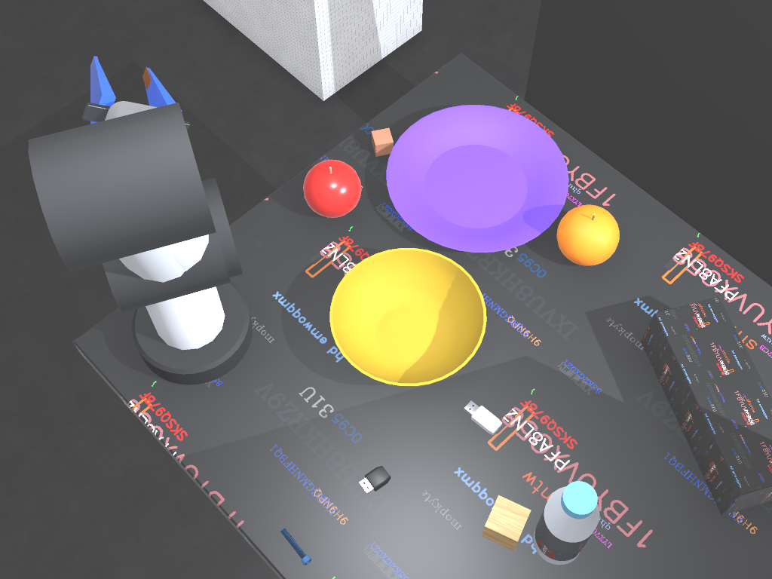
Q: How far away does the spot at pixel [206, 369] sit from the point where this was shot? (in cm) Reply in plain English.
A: The estimated depth of the spot at pixel [206, 369] from the camera is 103 cm.
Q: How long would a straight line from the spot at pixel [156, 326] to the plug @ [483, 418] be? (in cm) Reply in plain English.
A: The distance from the spot at pixel [156, 326] to the plug @ [483, 418] is 35 cm.
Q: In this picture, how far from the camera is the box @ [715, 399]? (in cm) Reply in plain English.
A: Seen from the camera, the box @ [715, 399] lies at a depth of 97 cm.
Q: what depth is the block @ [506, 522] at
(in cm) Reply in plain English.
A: The image puts the block @ [506, 522] at a depth of 94 cm.
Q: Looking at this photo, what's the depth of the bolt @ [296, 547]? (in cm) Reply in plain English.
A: Seen from the camera, the bolt @ [296, 547] lies at a depth of 96 cm.
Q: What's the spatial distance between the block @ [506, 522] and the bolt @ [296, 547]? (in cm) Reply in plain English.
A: The real-world distance between the block @ [506, 522] and the bolt @ [296, 547] is approximately 21 cm.
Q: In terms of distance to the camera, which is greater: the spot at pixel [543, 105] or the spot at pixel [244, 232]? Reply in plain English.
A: For the spot at pixel [543, 105] versus the spot at pixel [244, 232], the deeper object is the spot at pixel [543, 105].
